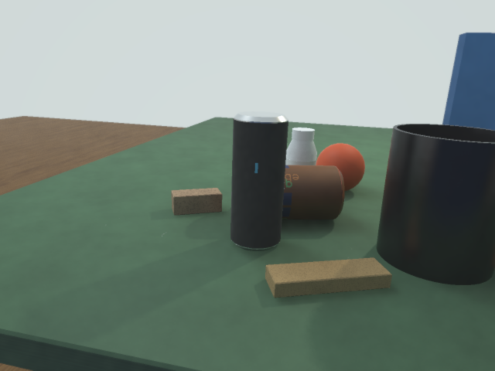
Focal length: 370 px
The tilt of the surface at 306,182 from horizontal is 52 deg.
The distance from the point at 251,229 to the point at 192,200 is 0.12 m.
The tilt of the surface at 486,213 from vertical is 0 deg.
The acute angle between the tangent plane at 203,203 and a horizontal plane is 90 deg.
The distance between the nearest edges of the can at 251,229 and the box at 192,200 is 0.07 m.
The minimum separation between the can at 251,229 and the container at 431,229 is 0.10 m.
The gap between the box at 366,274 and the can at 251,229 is 0.05 m.
